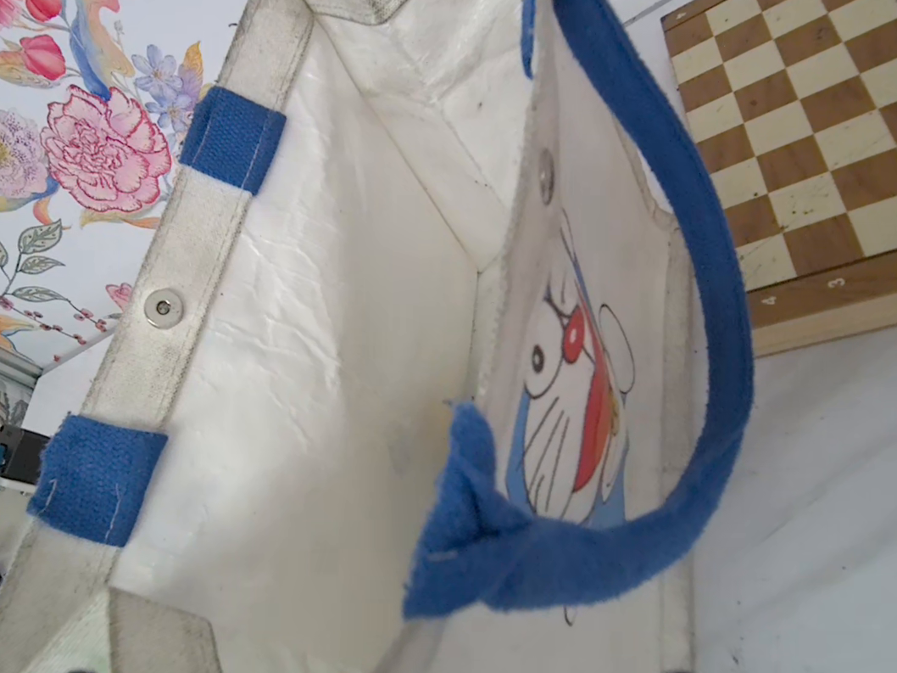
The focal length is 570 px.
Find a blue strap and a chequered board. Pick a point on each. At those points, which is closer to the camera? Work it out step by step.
Blue strap: at (231, 139), depth ≈ 24.6 cm
Chequered board: at (853, 164), depth ≈ 27.4 cm
Compare the depths: 24.6 < 27.4
Closer: blue strap
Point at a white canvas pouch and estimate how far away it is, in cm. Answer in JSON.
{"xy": [452, 121], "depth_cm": 26.9}
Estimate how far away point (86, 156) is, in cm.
61.7
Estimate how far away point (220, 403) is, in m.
0.23
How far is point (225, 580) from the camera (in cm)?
22.0
